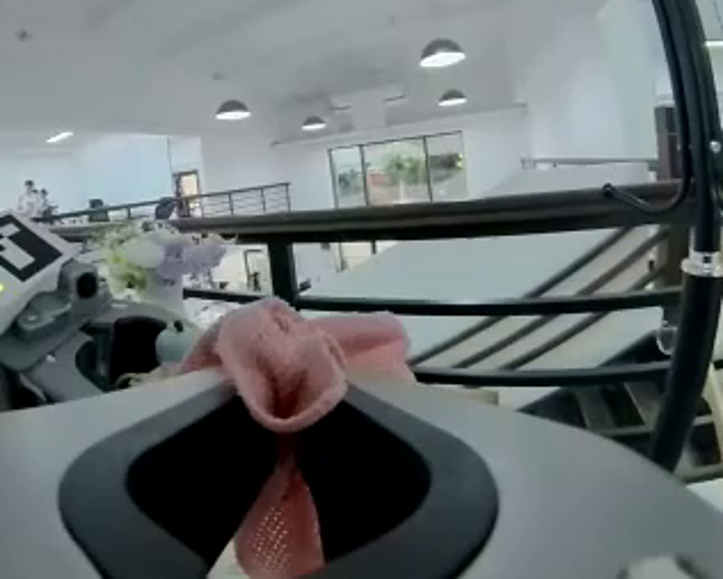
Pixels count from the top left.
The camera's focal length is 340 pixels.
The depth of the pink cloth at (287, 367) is 0.1 m.
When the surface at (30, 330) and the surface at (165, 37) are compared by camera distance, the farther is the surface at (165, 37).
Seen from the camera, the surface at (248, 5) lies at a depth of 3.1 m.
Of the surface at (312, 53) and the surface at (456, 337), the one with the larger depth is the surface at (312, 53).
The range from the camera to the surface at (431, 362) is 2.4 m.
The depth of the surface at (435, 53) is 3.2 m.
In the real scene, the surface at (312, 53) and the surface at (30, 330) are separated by 5.8 m, point to point.
